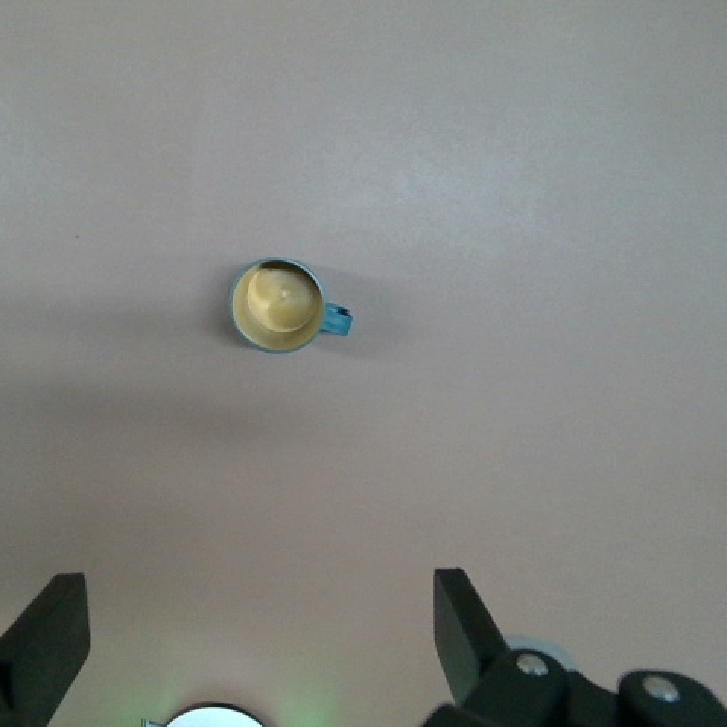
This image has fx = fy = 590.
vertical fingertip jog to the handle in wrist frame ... 6 centimeters up
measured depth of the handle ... 55 centimeters
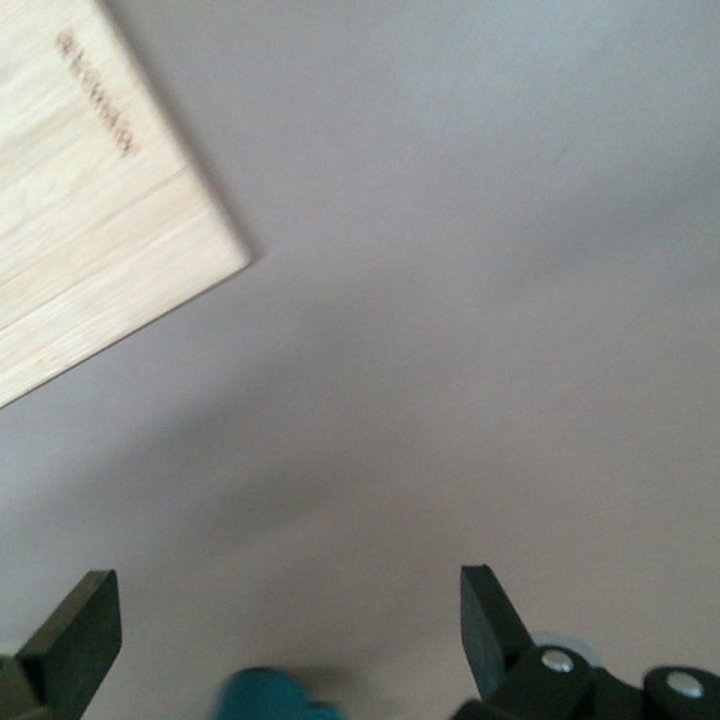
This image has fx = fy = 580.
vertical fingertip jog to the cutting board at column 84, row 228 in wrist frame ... 12 centimeters up
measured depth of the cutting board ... 34 centimeters
